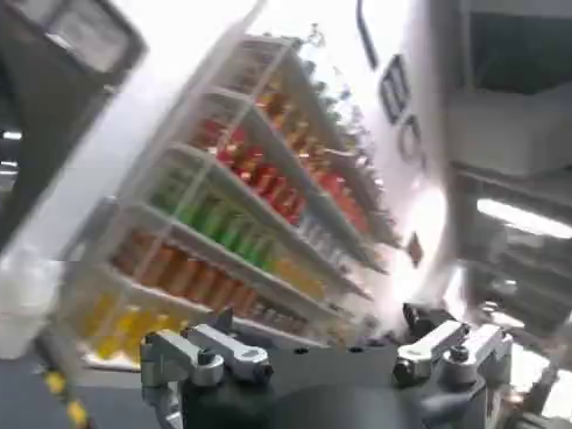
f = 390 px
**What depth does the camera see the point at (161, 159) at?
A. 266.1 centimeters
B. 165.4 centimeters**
B

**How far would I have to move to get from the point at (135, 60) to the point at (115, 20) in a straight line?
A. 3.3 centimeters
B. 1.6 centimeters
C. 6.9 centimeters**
C

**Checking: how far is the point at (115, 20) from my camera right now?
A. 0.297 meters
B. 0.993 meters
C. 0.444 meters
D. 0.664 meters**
D

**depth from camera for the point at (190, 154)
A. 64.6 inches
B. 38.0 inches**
A

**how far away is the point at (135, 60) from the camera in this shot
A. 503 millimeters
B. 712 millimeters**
B

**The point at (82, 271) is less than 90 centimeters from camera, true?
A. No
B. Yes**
A

